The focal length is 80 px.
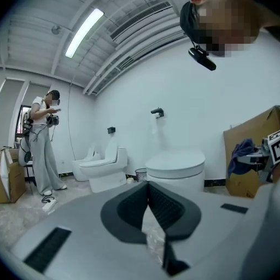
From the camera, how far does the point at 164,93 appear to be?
113.9 centimetres

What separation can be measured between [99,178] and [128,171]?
59.6 cm

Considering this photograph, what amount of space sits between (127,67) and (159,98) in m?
1.26

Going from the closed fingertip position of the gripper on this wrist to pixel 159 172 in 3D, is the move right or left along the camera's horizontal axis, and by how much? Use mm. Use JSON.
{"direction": "right", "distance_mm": 62}

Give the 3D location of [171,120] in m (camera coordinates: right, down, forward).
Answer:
(0.426, -0.264, 1.082)

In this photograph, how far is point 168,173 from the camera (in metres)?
0.30

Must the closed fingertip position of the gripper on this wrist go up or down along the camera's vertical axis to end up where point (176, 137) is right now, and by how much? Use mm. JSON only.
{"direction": "up", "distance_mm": 88}

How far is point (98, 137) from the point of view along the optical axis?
7.357 ft

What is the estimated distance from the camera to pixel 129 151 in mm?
1516

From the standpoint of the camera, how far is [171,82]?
3.543ft

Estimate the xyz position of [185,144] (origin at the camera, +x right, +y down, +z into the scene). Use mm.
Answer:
(580, 52, 959)

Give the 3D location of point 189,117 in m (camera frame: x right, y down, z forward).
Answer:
(0.632, -0.296, 0.935)

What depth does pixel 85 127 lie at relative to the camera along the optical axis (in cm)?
222.9

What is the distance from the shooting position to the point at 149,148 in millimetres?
1268

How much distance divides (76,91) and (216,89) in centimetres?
337.3

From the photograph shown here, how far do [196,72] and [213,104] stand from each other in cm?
57.2

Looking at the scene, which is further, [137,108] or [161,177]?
[137,108]

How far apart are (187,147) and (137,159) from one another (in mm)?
806

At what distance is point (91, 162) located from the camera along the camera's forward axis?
1.17 meters

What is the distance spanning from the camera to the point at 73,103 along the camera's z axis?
1.99 m

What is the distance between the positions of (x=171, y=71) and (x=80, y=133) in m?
2.59

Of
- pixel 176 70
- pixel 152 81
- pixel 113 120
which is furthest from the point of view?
pixel 113 120

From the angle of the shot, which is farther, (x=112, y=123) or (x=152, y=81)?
(x=112, y=123)

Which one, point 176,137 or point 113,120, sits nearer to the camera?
point 176,137

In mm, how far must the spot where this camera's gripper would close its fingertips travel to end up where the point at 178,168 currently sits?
224

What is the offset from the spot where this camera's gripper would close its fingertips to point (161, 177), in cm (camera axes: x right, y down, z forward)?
(6.9, 10.3, 21.1)

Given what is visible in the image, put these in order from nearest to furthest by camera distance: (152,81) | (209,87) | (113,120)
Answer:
(209,87), (152,81), (113,120)
